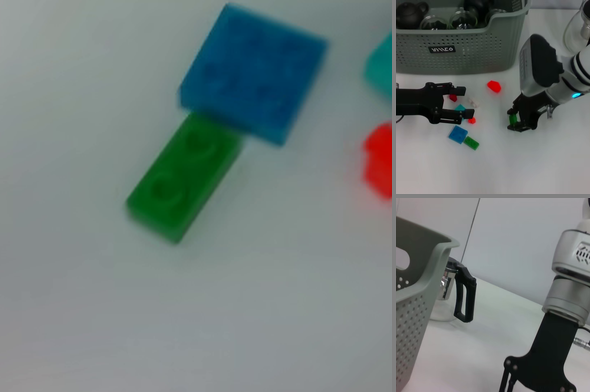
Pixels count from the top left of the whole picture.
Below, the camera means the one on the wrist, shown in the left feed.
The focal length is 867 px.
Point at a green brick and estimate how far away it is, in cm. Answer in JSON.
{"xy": [184, 177], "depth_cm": 22.7}
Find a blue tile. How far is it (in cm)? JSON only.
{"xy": [251, 70], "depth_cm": 24.0}
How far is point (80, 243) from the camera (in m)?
0.228
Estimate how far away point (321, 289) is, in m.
0.219
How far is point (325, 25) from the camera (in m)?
0.257
